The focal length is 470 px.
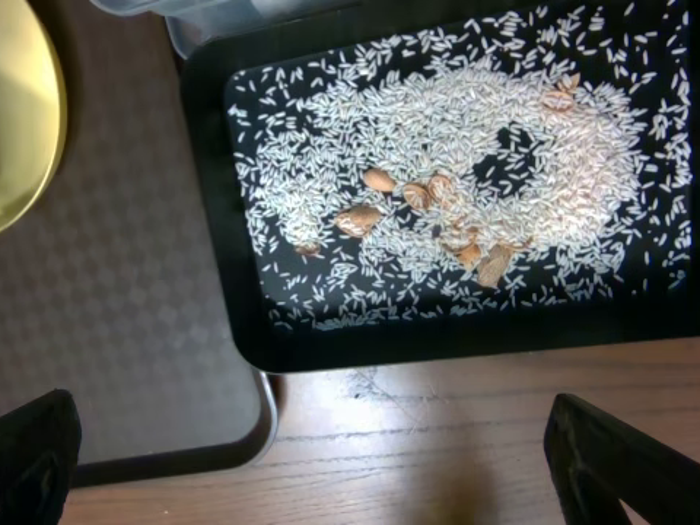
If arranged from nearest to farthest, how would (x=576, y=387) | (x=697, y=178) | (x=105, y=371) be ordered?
(x=697, y=178) < (x=576, y=387) < (x=105, y=371)

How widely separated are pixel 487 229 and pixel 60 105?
0.271 meters

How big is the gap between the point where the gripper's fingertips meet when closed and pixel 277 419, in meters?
0.243

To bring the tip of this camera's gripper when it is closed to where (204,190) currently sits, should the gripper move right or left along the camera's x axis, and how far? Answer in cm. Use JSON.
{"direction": "left", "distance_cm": 7.8}

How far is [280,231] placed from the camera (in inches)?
11.54

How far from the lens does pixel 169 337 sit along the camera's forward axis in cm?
31.8

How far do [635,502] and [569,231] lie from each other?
0.226 meters

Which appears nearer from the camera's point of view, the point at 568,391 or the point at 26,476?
the point at 26,476

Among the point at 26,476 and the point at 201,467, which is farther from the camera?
the point at 201,467

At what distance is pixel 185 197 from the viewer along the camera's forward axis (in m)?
0.294

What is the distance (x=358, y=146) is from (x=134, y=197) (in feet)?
0.485

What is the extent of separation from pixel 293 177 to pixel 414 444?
19.4cm

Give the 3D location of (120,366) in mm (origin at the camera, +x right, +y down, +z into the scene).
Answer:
(-166, 75, 327)

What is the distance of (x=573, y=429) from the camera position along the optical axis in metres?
0.090

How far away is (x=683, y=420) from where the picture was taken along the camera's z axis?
0.998 feet

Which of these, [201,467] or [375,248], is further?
[201,467]

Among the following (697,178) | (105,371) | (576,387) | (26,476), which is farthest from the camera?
(105,371)

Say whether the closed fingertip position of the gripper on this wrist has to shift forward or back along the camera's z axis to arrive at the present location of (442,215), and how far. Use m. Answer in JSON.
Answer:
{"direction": "forward", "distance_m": 0.188}

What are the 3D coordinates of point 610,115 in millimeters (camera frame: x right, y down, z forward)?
(138, -78, 264)

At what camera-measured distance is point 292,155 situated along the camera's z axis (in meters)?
0.282

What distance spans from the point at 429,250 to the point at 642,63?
0.144 m

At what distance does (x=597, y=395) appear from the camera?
0.305 metres

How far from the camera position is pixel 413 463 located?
0.326 metres

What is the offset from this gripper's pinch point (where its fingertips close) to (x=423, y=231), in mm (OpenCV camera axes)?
(52, -53, 191)

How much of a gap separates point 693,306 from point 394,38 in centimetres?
22.1

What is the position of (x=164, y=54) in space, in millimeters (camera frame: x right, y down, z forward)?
(-112, -125, 274)

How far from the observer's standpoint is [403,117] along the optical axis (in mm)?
271
